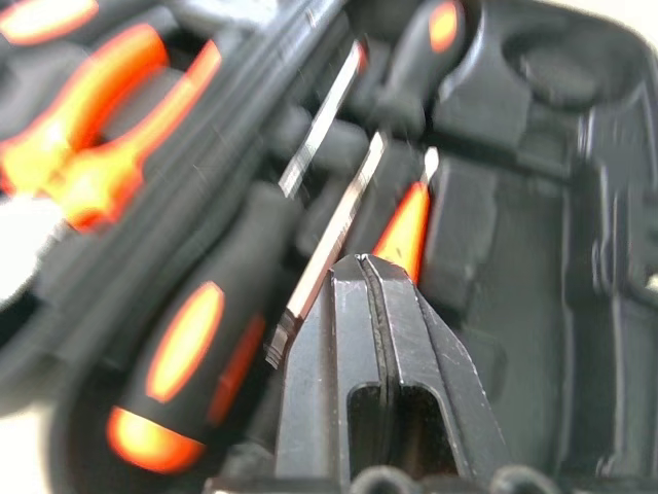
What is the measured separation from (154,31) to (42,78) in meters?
0.047

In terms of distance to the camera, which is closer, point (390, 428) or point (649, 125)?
point (390, 428)

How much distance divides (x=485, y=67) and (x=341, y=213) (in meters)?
0.093

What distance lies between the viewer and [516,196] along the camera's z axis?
153 millimetres

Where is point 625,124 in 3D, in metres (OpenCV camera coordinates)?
(0.112, -0.047, 0.151)

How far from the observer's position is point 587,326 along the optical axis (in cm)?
12.0

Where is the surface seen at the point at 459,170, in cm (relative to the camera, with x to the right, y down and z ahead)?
(4.4, -2.7, 13.7)

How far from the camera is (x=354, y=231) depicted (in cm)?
12.7

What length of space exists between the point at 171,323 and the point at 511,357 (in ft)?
0.324

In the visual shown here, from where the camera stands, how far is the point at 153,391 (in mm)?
95

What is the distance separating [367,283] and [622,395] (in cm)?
7.8

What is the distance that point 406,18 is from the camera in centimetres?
19.4

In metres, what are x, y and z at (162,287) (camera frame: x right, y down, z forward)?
(-0.045, 0.010, 0.111)

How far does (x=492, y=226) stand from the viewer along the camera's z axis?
0.125 metres

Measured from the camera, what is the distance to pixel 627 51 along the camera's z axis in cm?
17.4

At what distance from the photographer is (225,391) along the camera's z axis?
0.335 feet

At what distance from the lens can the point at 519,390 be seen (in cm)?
11.8

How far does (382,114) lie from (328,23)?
57 millimetres

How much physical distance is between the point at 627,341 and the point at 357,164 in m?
0.093

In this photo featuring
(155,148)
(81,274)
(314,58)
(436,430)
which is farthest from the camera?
(314,58)

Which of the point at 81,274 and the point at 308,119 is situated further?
the point at 308,119

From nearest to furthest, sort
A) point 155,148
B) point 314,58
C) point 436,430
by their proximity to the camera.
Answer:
1. point 436,430
2. point 155,148
3. point 314,58

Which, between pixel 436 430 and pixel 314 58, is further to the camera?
pixel 314 58
